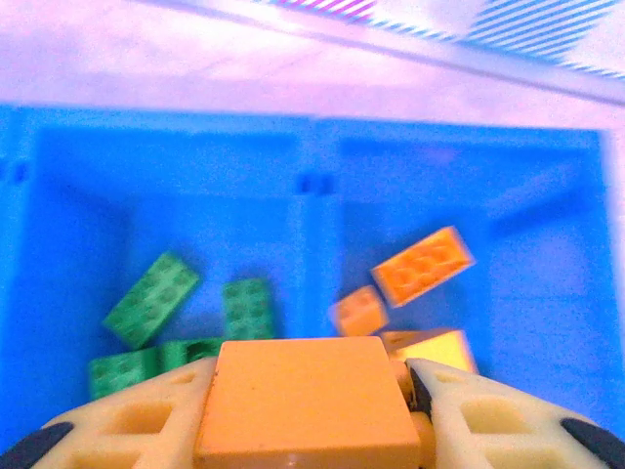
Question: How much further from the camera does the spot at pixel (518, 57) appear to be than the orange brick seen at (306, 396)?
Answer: The spot at pixel (518, 57) sits 280mm further back.

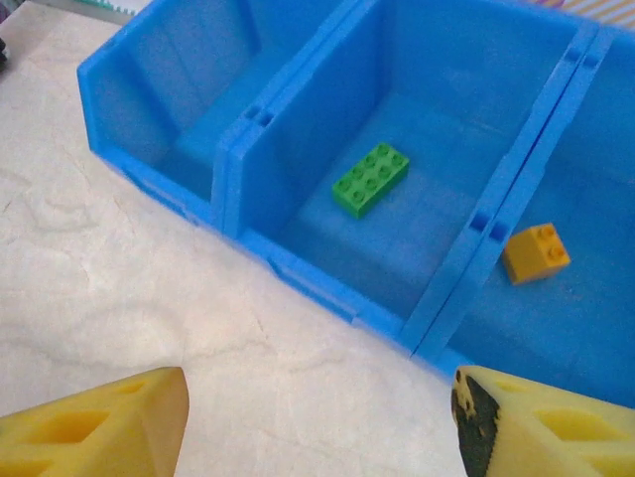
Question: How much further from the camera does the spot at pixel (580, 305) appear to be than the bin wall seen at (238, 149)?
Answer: The spot at pixel (580, 305) sits 44mm further back.

